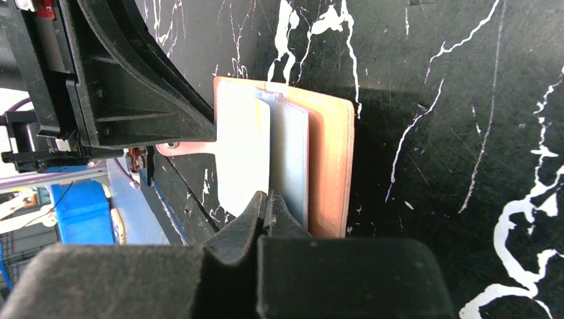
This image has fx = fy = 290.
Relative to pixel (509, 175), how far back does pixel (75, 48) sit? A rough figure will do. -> 5 centimetres
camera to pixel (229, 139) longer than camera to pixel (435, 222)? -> yep
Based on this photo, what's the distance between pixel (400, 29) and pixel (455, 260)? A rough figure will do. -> 9 centimetres
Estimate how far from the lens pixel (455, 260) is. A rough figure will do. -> 11 centimetres
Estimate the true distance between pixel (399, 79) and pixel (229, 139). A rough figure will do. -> 12 centimetres
